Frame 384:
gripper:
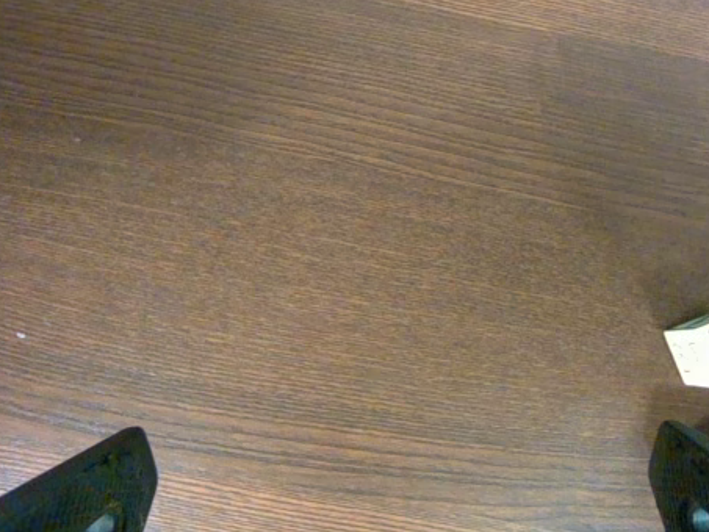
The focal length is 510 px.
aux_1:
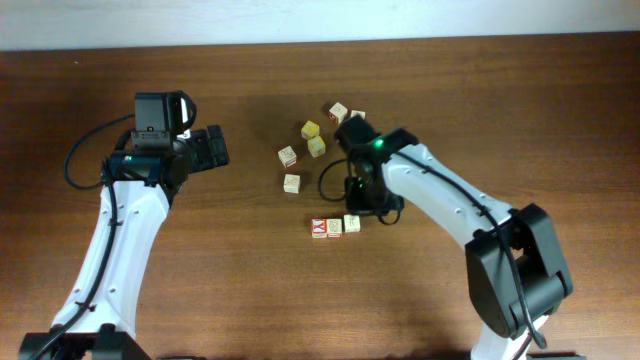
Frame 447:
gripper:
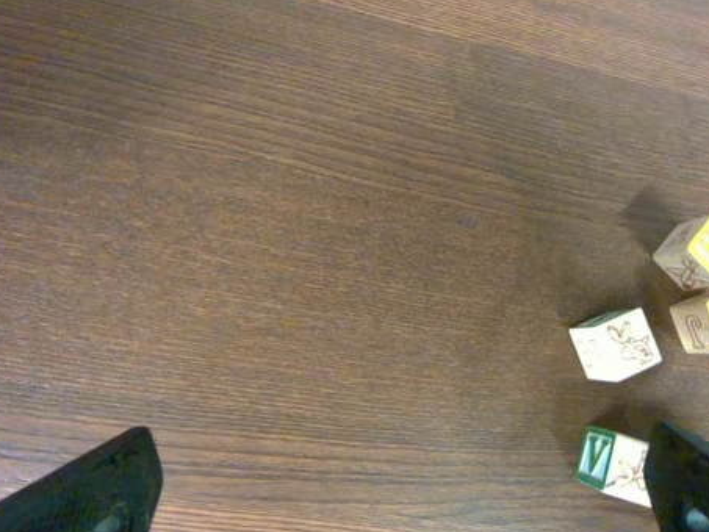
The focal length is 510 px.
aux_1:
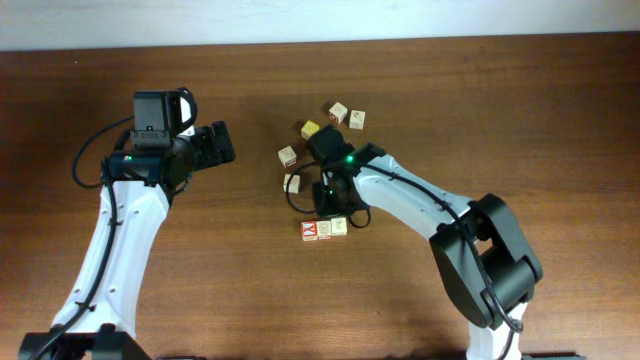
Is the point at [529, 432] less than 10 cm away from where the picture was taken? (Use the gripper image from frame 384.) No
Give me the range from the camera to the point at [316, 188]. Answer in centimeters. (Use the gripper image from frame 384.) ~28.3 cm
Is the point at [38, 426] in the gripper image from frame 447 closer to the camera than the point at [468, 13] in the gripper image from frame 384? Yes
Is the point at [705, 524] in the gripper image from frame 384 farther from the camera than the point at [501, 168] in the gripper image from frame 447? No
